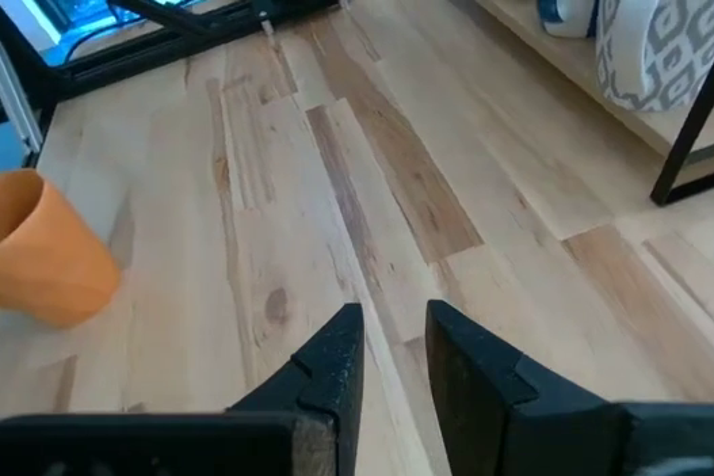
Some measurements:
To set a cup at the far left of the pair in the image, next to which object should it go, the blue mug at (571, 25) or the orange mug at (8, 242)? the orange mug
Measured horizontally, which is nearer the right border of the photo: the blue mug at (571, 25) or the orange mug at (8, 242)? the blue mug
